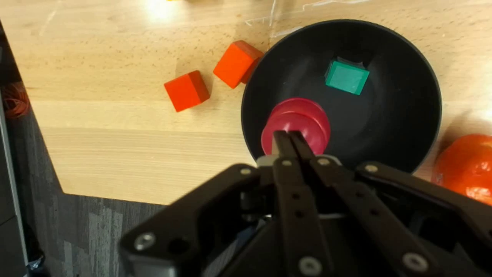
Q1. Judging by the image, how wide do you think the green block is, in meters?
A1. 0.024 m

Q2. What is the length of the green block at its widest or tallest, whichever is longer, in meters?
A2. 0.036 m

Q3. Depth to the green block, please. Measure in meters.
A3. 0.267 m

